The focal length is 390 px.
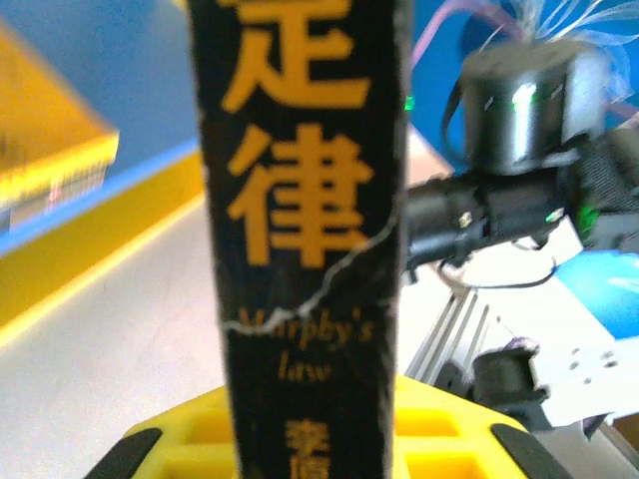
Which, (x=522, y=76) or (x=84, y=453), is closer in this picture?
(x=522, y=76)

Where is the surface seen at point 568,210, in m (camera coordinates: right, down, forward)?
(0.158, -0.018, 0.248)

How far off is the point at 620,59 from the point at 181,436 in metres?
0.649

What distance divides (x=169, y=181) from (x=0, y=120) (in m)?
0.274

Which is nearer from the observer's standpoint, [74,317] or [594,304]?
[74,317]

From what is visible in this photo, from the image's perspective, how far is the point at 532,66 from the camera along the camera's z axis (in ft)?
0.663

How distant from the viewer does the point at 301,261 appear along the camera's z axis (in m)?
0.048

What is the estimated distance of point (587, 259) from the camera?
63.2cm

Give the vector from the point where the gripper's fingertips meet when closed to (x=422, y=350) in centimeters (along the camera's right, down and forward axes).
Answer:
(14.5, 12.5, 46.6)

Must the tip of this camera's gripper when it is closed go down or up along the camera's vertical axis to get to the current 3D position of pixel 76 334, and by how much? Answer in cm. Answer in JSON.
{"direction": "down", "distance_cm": 4.6}

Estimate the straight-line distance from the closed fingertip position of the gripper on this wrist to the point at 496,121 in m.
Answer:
0.185

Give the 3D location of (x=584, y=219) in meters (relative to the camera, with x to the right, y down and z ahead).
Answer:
(0.156, -0.012, 0.230)

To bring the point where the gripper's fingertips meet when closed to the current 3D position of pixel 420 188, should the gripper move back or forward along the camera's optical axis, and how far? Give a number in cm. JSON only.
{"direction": "forward", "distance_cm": 16.9}

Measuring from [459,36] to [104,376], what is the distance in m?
0.652

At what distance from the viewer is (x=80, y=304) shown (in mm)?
344

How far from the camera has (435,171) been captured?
27.66 inches

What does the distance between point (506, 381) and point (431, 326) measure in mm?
205

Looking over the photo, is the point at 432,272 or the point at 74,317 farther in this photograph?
the point at 432,272

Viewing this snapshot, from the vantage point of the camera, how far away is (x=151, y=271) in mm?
400

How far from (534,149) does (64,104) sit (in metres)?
0.273

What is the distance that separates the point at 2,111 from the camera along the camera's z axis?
7.95 inches

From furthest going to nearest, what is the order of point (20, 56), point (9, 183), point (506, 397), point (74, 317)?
point (506, 397), point (74, 317), point (20, 56), point (9, 183)

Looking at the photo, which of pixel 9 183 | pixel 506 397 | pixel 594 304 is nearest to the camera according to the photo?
pixel 9 183

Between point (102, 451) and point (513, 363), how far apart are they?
38.9cm

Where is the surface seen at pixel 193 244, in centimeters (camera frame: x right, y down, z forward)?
(-14.5, 0.7, 44.8)

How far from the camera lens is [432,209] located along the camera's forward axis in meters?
0.252

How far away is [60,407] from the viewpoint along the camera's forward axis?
0.966 feet
